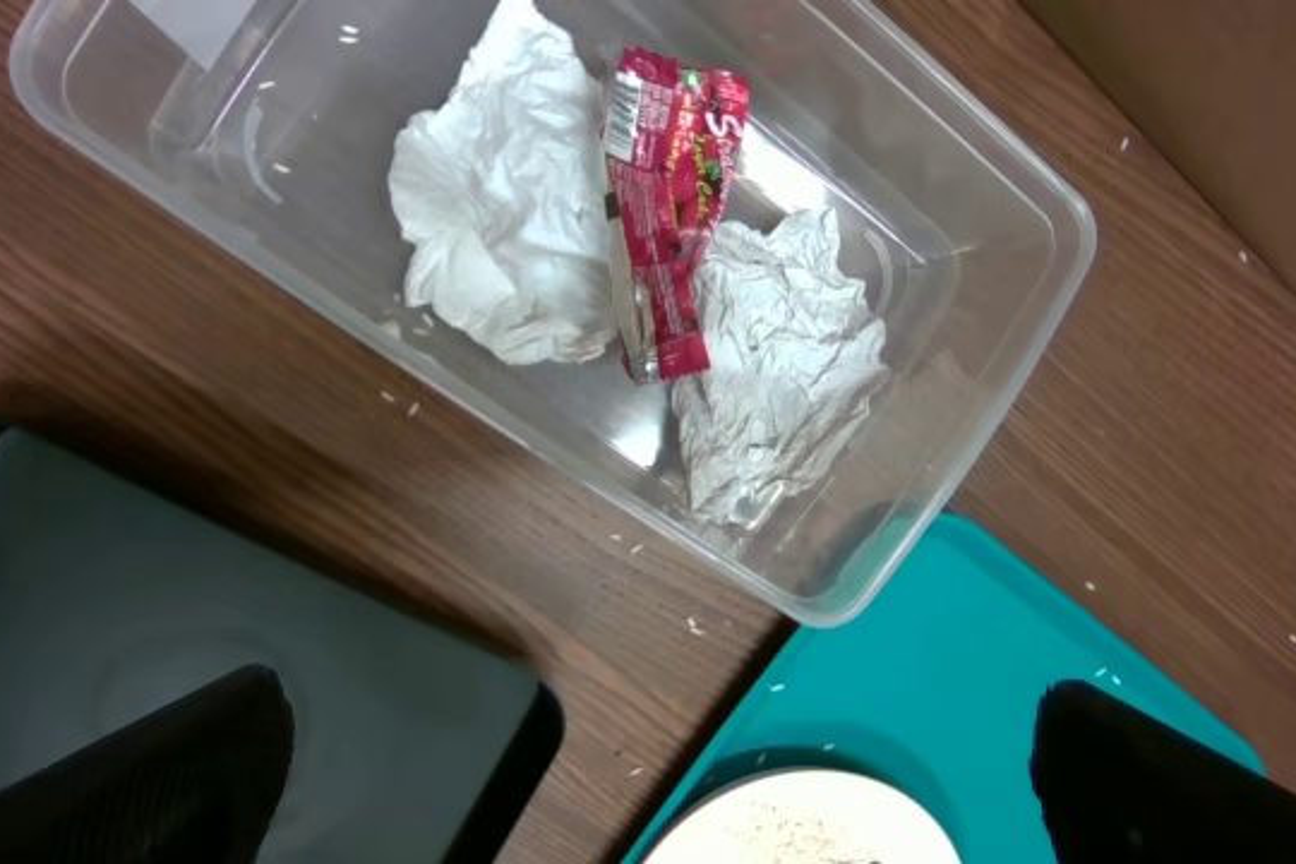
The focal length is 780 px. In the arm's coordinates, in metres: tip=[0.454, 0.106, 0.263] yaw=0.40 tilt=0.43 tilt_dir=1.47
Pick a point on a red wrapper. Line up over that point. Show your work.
Red wrapper: at (675, 121)
Where the gripper would land: (536, 462)
Gap right in the image ~ 0.057 m
Gap up in the image ~ 0.147 m
Image right, in the arm's axes = (cos(yaw), sin(yaw)) = (cos(0.40), sin(0.40)) = (0.921, 0.389)
Image up, in the arm's axes = (-sin(yaw), cos(yaw)) = (-0.389, 0.921)
Move = gap right * image right + gap up * image up = 0.057 * (0.921, 0.389) + 0.147 * (-0.389, 0.921) = (-0.005, 0.158) m
Goal = tip + move = (0.454, 0.106) + (-0.005, 0.158) = (0.449, 0.264) m
Distance to move = sqrt((-0.005)**2 + 0.158**2) = 0.158 m
Lined up before the move (within 0.02 m)? 0.158 >= 0.02, so no
